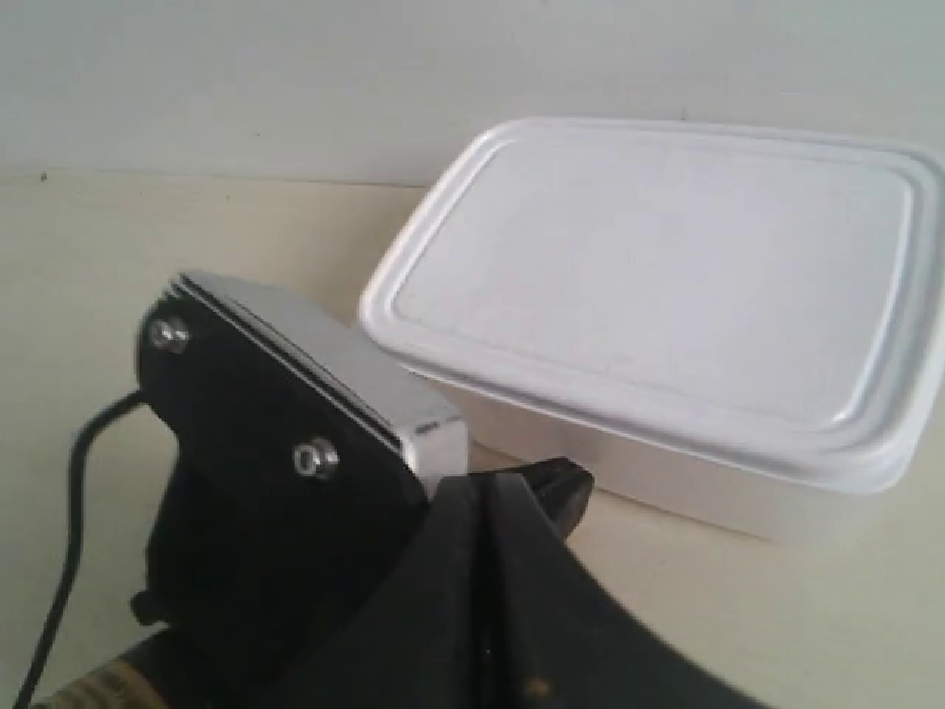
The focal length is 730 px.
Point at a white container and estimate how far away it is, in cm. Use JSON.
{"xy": [663, 296], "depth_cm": 24.9}
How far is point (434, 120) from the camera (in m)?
0.378
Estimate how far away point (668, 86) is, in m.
0.314
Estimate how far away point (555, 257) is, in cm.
27.5
